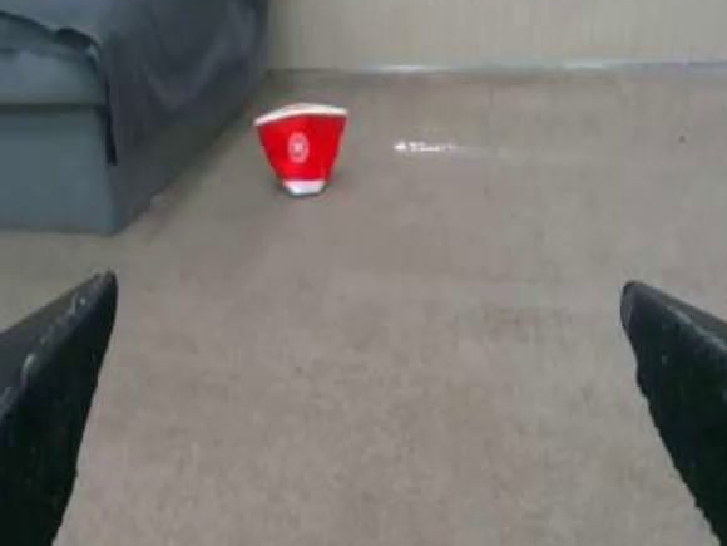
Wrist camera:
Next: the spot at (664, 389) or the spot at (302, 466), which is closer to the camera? spot at (664, 389)
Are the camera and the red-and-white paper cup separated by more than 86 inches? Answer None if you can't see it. No
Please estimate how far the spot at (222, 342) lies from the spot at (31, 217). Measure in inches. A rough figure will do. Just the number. 19
